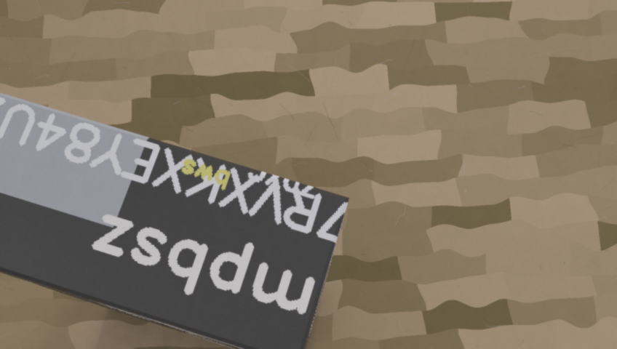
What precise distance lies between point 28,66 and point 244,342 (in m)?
0.249

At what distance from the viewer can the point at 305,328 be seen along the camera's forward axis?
15.1 centimetres

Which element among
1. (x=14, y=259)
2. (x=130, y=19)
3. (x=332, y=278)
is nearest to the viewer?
(x=14, y=259)

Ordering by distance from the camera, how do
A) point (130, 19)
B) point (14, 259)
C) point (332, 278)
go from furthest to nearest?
point (130, 19), point (332, 278), point (14, 259)

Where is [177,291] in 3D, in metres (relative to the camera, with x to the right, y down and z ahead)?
(-0.028, 0.025, 0.153)

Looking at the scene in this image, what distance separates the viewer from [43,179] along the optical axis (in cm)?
15.9

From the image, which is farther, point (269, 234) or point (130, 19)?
point (130, 19)

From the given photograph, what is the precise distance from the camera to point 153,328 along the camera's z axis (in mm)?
317

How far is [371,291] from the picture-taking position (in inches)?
12.70

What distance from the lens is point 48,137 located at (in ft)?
0.530

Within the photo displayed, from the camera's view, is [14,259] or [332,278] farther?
[332,278]

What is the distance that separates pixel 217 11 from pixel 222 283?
23.1cm

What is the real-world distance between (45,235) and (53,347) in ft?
0.588

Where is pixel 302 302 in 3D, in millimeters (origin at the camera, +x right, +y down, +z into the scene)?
(-1, 27, 152)

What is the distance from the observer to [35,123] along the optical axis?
0.162 m

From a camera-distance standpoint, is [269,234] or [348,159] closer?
[269,234]

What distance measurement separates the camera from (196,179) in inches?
6.27

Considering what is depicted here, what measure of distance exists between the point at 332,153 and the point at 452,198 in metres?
0.060

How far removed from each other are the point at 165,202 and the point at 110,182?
0.043 ft

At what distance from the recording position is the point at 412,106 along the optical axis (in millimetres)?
346

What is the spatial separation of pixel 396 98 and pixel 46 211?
219 mm

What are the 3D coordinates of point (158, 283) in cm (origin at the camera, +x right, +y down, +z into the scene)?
(-3.2, 2.3, 15.3)

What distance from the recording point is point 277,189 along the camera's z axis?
15.9 cm
